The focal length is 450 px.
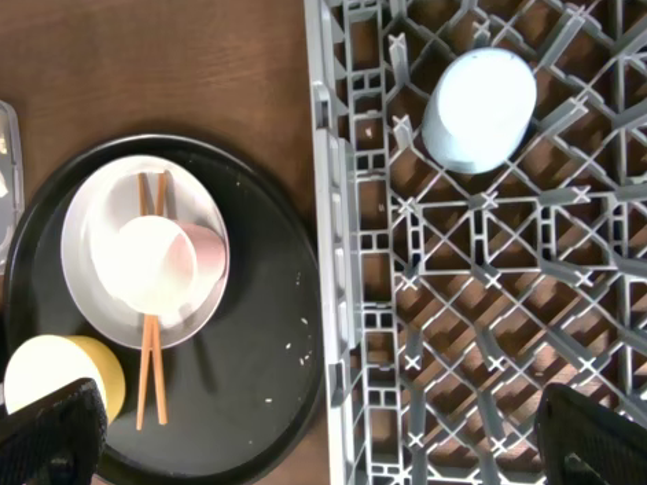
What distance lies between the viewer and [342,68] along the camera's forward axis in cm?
36.6

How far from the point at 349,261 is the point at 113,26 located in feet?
1.154

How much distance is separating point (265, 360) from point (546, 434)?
35.1 centimetres

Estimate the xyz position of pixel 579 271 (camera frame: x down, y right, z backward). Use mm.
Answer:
(21, 188, -332)

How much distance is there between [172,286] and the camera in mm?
347

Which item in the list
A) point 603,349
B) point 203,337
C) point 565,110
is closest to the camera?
point 565,110

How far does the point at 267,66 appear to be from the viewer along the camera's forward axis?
0.416 m

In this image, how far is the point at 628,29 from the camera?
338 millimetres

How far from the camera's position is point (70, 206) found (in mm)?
443

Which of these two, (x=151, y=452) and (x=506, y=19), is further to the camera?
(x=151, y=452)

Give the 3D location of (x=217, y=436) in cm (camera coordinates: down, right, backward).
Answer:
(19.1, -10.5, -43.7)

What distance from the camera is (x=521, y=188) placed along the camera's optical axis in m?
0.358

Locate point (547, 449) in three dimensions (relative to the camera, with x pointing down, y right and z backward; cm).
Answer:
(4.3, 4.6, -9.2)

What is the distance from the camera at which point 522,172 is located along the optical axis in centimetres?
34.9

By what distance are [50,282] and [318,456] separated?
1.106 feet

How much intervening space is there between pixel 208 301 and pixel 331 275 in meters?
0.174

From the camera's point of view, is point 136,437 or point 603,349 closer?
point 603,349

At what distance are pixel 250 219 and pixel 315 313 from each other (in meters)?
0.106

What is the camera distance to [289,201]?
395mm

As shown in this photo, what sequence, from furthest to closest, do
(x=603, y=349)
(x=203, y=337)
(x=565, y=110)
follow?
(x=203, y=337) > (x=603, y=349) > (x=565, y=110)

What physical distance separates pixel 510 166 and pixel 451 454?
0.244 meters

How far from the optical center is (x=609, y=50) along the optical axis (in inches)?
13.29
